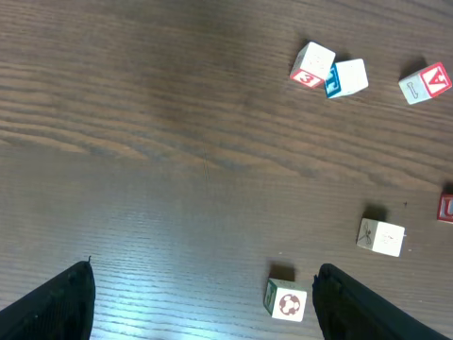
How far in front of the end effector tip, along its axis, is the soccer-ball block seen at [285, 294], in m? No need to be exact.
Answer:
0.14 meters
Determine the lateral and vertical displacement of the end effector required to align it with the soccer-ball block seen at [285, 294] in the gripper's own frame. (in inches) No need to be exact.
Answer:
3 inches right; 6 inches down
